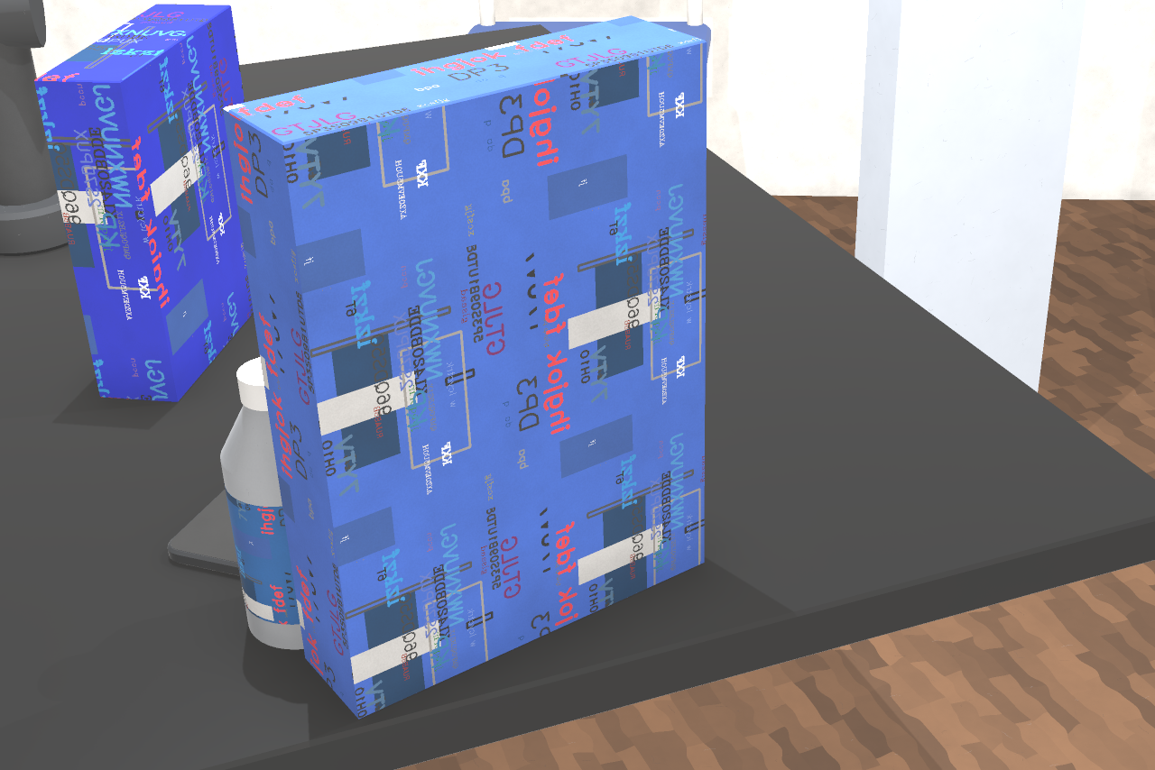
In camera coordinates, the box located at 152,196 has a depth of 91 centimetres.
Along the camera's viewing axis, the spot at pixel 408,556 is 68 centimetres out.
Measured in 3D, the distance from the spot at pixel 356,541 to the box located at 152,196 is 35 centimetres.
